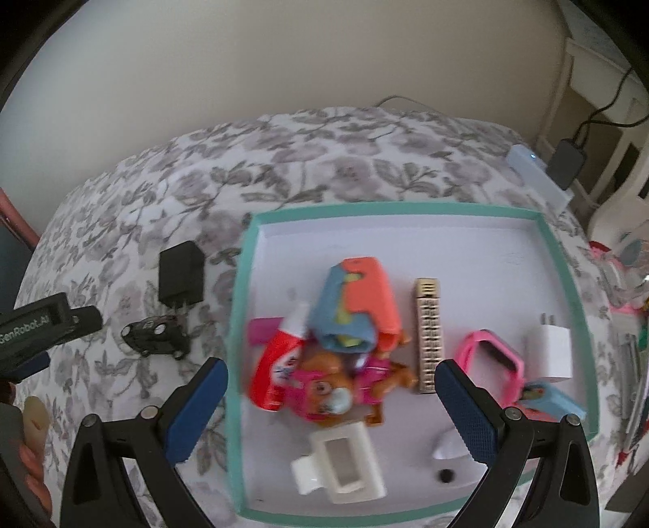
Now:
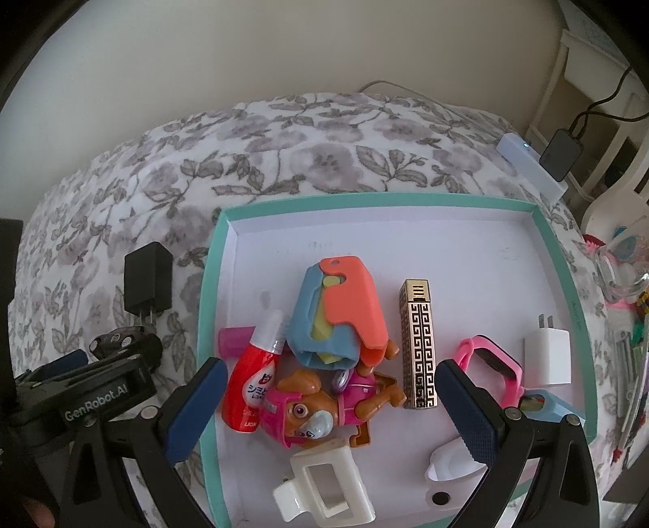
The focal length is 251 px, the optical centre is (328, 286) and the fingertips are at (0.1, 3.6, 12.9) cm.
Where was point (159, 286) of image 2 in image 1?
[192, 281]
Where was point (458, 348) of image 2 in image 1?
[464, 340]
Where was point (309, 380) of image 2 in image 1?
[330, 361]
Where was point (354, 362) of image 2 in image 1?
[371, 345]
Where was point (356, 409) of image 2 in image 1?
[372, 389]
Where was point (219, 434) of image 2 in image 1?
[244, 413]
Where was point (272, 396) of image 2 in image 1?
[297, 374]
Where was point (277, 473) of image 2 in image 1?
[296, 449]
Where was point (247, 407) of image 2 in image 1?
[273, 387]
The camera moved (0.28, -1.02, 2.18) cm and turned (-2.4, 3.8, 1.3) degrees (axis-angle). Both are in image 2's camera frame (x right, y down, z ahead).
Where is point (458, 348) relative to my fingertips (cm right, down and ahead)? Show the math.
In image 1: (464, 340)
Lens distortion: noticeable, but triangulation still works here
With the camera's turn undone = (464, 340) rotated by (2.4, -3.8, -1.3) degrees = (443, 325)
Shift in y = 325 - 348 = -23 px
Pixels from centre = 325 - 286 = 39 px
Depth = (focal length × move down - pixels from centre × move ahead) / shift = (251 × (-1.02) - 39 × 2.18) / (-23) = (-256.02 - 85.02) / (-23) = -341.04 / (-23) = 14.8 cm
Right of the camera ≈ 8.7 cm
Down from the camera ≈ 4.1 cm
Offset = (right, down, depth) - fingertips = (8.7, 4.1, 14.8) - (0.1, 3.6, 12.9) = (8.6, 0.5, 1.9) cm
Would the fingertips close on that exact spot? no
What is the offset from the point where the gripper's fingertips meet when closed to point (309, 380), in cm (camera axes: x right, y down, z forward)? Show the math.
In image 1: (330, 361)
Lens distortion: too large to triangulate
Depth ≈ 12.0 cm
Right of the camera ≈ -1.0 cm
Down from the camera ≈ 4.8 cm
Offset = (right, down, depth) - fingertips = (-1.0, 4.8, 12.0) - (0.1, 3.6, 12.9) = (-1.1, 1.2, -0.9) cm
Would the fingertips close on that exact spot? yes
